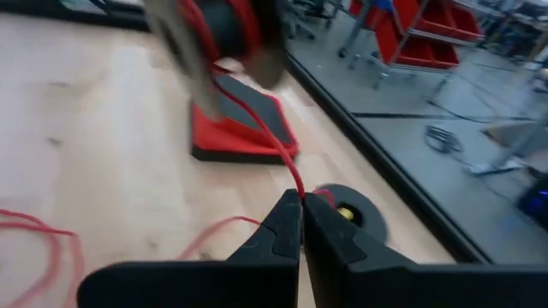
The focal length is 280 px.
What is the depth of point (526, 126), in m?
3.020
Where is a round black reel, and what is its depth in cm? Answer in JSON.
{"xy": [368, 218], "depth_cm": 22.4}
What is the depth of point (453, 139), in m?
2.372
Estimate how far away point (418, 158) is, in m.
1.949
